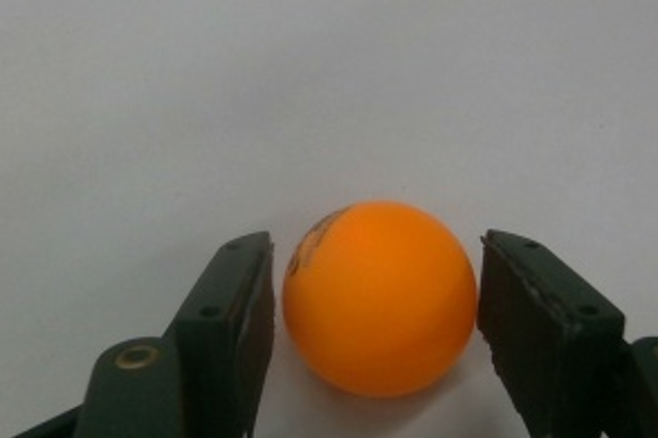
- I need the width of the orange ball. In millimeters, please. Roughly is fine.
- 33mm
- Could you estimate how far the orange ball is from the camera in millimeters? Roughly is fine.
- 76mm
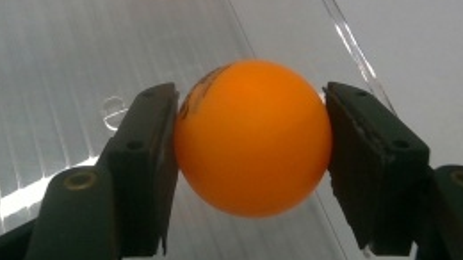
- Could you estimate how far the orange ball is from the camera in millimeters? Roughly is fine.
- 82mm
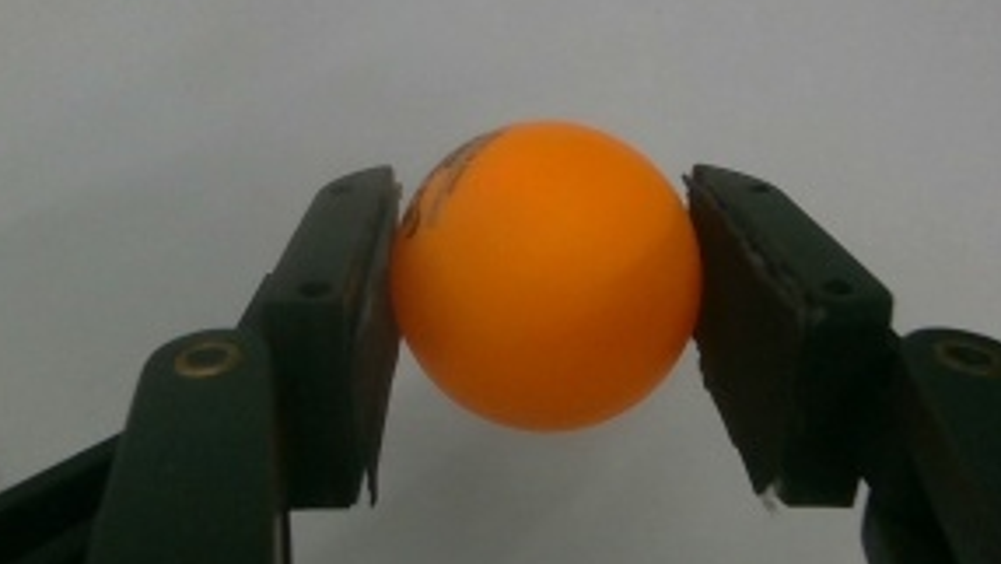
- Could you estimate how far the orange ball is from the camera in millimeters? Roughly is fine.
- 80mm
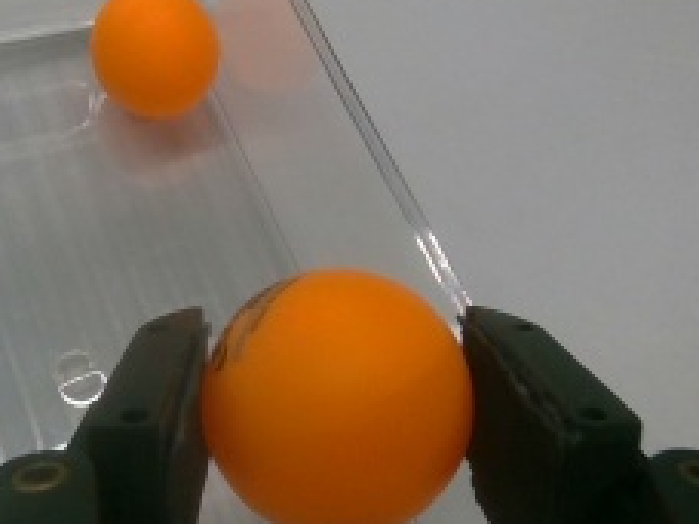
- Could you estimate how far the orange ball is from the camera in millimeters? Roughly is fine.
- 82mm
